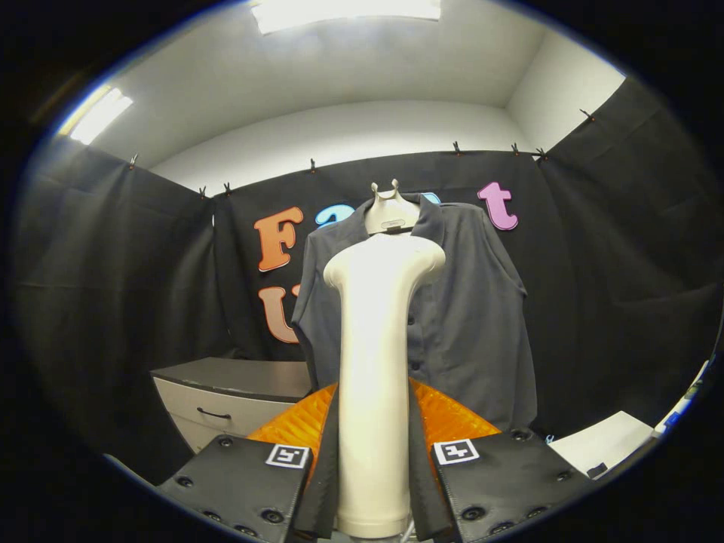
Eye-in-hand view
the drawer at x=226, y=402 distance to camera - 17.6 in
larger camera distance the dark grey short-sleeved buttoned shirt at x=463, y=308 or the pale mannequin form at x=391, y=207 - The pale mannequin form
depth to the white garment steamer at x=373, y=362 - 4.2 in
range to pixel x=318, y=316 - 18.7 in
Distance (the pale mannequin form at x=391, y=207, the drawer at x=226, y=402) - 25.9 in
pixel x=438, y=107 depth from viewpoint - 69.3 in
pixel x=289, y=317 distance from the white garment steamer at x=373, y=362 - 43.4 in
